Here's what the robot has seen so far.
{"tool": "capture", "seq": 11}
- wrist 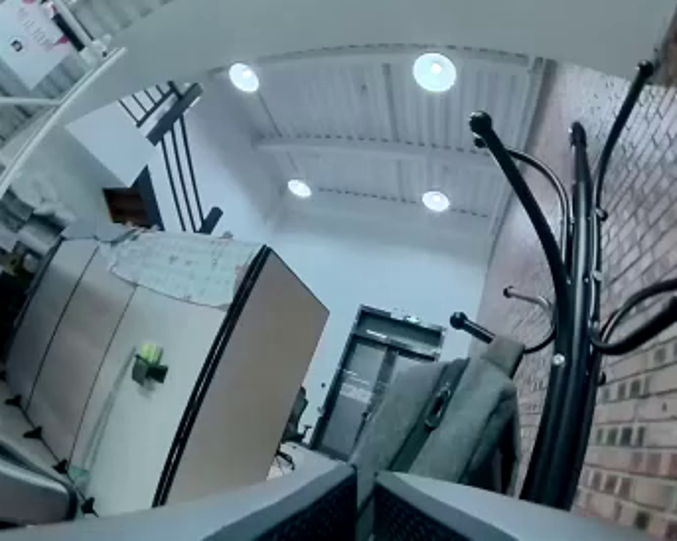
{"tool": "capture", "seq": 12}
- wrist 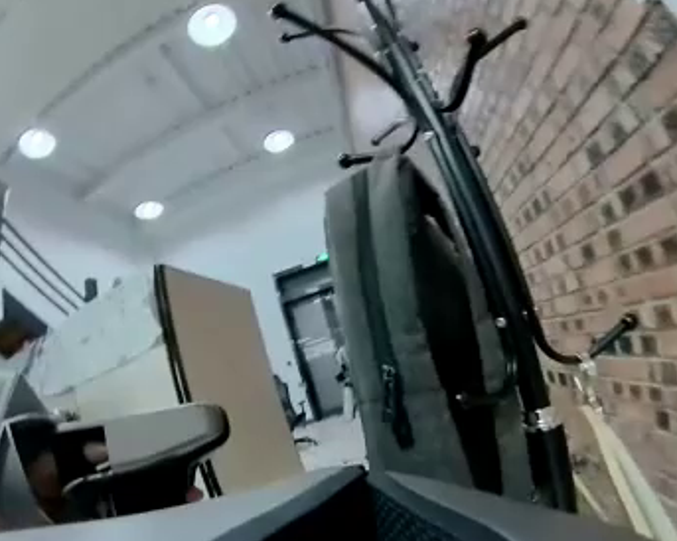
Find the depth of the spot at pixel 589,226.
Somewhere near 0.52 m.
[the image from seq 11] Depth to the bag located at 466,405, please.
Looks like 0.18 m.
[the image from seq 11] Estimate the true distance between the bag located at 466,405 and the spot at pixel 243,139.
Approximately 5.54 m.
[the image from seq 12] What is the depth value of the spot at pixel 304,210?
Looks like 4.98 m.
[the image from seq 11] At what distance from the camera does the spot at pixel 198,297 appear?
Around 1.42 m.
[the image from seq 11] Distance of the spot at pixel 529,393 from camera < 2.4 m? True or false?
true
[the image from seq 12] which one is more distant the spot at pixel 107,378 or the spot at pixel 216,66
It would be the spot at pixel 216,66.
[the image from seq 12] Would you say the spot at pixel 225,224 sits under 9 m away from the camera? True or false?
true
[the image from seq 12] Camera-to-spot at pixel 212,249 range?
Roughly 5.07 m.
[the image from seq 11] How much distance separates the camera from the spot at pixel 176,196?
Roughly 3.58 m.
